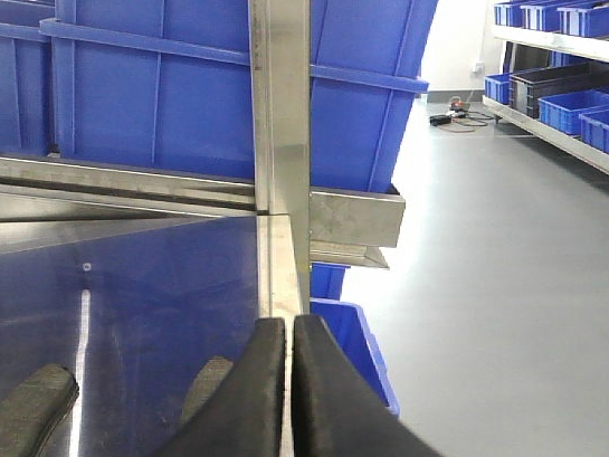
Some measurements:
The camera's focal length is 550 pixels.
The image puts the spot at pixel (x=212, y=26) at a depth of 2 ft.
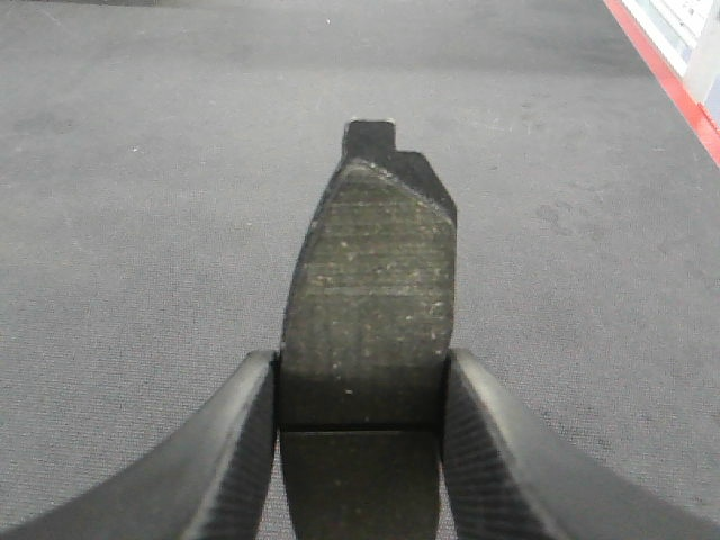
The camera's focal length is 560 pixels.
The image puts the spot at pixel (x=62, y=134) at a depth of 2 ft.
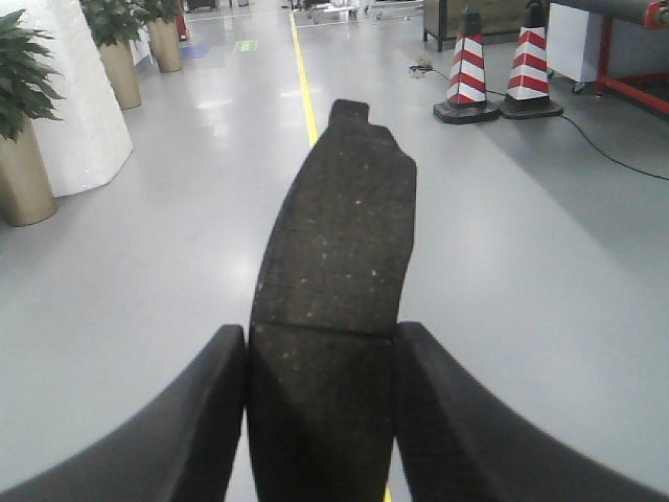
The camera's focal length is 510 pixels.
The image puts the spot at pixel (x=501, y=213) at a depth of 7 ft.
